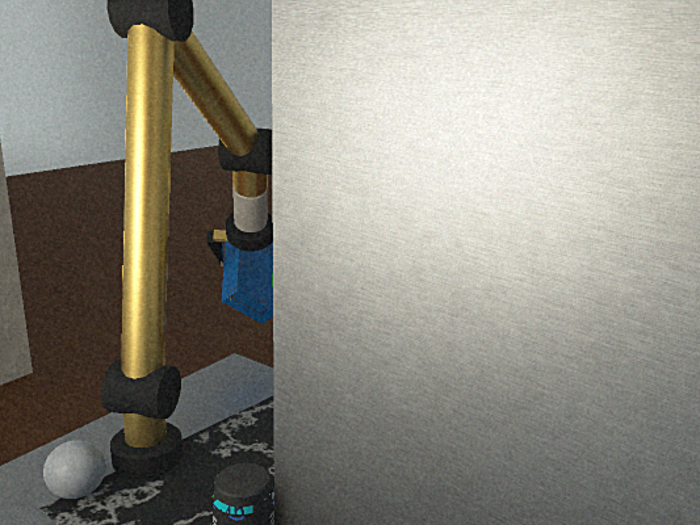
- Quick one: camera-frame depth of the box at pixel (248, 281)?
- 1184 mm
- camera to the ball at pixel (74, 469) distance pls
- 816 mm
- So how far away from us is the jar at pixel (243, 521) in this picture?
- 692 mm
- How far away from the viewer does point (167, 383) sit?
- 873 mm
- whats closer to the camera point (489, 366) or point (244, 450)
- point (489, 366)
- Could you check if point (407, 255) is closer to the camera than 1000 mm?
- yes
